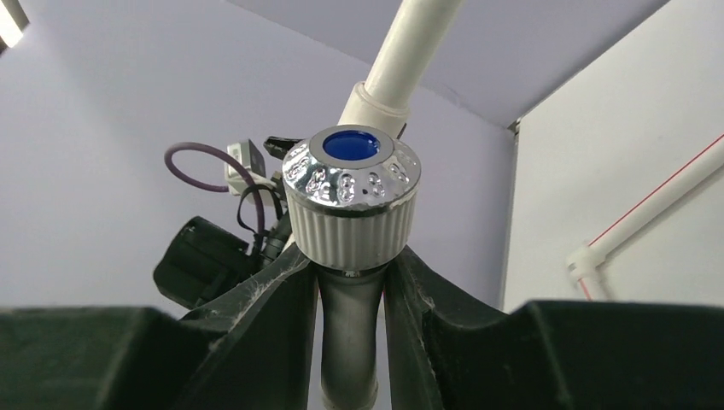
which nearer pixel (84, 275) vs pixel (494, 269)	pixel (84, 275)
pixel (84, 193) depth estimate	55 cm
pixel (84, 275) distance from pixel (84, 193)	12 cm
